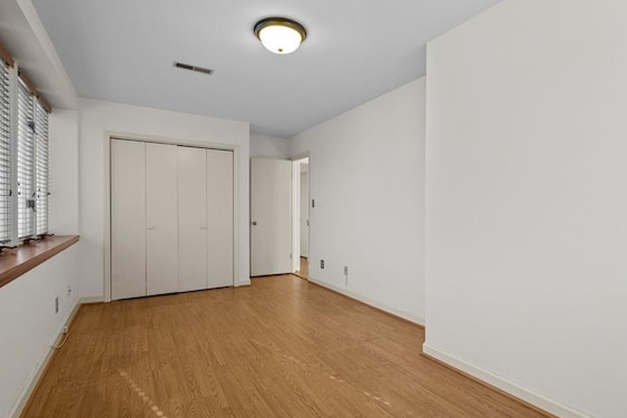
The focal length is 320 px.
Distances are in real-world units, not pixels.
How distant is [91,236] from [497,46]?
4.47 meters

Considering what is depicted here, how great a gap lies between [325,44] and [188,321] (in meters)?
2.93

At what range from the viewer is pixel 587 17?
165 cm

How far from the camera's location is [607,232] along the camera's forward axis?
1.55 meters

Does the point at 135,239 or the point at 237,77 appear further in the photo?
the point at 135,239

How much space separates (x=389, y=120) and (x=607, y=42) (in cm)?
210

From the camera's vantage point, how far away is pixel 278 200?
5569mm

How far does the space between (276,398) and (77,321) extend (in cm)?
257

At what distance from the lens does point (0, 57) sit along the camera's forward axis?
2189 millimetres

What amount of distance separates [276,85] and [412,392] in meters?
3.01

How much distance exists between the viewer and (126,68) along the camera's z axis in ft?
9.89

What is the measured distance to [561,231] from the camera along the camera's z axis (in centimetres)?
172

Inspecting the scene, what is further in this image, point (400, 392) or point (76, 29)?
point (76, 29)

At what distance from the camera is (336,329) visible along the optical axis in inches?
122

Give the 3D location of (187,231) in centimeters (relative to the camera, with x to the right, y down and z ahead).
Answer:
(-175, 31, 448)

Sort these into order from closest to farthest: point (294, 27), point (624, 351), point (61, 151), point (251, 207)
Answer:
point (624, 351) → point (294, 27) → point (61, 151) → point (251, 207)

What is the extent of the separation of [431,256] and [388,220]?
114 cm

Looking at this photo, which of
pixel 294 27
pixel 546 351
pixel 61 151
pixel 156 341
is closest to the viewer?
pixel 546 351

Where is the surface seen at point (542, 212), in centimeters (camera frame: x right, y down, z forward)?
(132, 2, 180)

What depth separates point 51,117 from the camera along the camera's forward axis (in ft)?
11.8

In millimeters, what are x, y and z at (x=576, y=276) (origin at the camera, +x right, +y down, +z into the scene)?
(1403, 363, 1661)

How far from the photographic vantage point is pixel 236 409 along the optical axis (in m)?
1.85

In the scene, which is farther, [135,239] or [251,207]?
[251,207]
